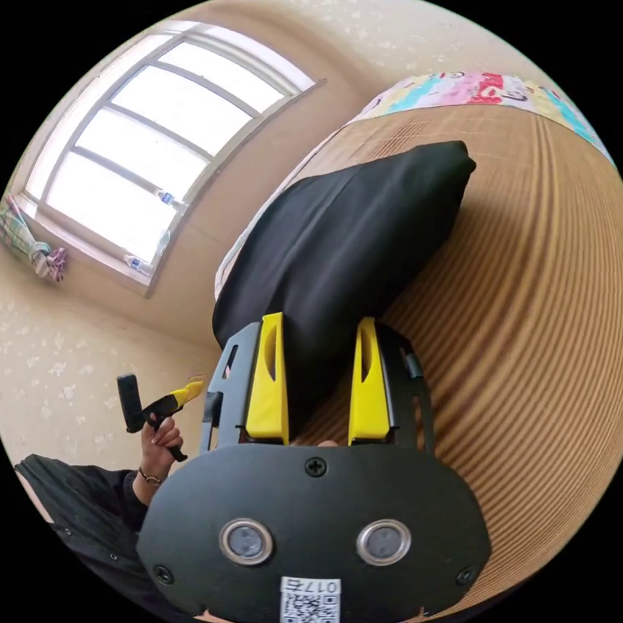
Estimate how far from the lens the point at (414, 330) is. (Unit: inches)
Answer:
4.4
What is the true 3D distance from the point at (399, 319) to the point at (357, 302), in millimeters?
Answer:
49
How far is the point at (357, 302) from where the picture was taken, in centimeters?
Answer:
9.4
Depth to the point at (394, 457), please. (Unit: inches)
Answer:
1.6
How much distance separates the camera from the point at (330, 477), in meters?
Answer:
0.038
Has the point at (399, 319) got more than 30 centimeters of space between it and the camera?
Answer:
Nope.
